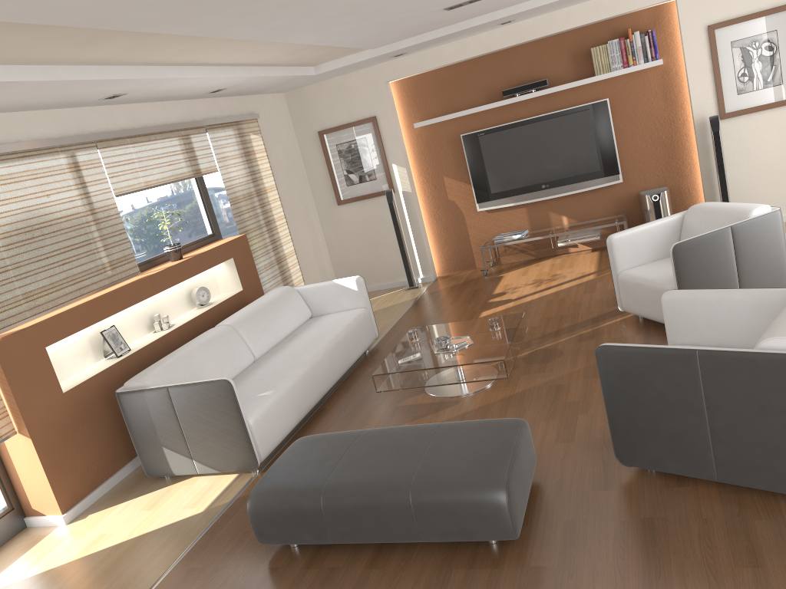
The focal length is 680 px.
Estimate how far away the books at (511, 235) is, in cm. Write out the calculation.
Opposite edges: (493, 238), (528, 234)
True span ≈ 39.2 cm
Apparent span = sqrt((528 - 493)^2 + (238 - 234)^2) = 35 px
Depth = focal length * true span / apparent span = 680 * 39.2 / 35 = 761.6 cm
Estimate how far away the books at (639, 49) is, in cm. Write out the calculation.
Opposite edges: (636, 31), (641, 64)
True span ≈ 33.2 cm
Apparent span = sqrt((641 - 636)^2 + (64 - 31)^2) = 33 px
Depth = focal length * true span / apparent span = 680 * 33.2 / 33 = 684.1 cm
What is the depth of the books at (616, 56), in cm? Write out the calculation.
Opposite edges: (613, 39), (618, 70)
True span ≈ 31.1 cm
Apparent span = sqrt((618 - 613)^2 + (70 - 39)^2) = 31 px
Depth = focal length * true span / apparent span = 680 * 31.1 / 31 = 682.2 cm
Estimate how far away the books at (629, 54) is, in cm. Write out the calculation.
Opposite edges: (627, 39), (631, 66)
True span ≈ 27.8 cm
Apparent span = sqrt((631 - 627)^2 + (66 - 39)^2) = 27 px
Depth = focal length * true span / apparent span = 680 * 27.8 / 27 = 700.1 cm
